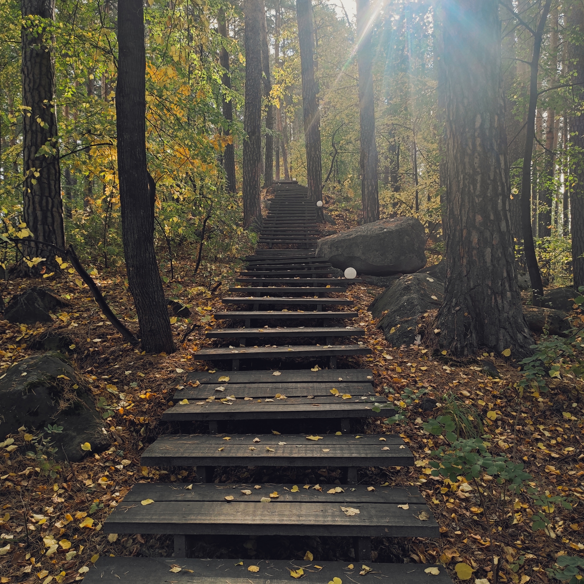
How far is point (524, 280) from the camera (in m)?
7.566
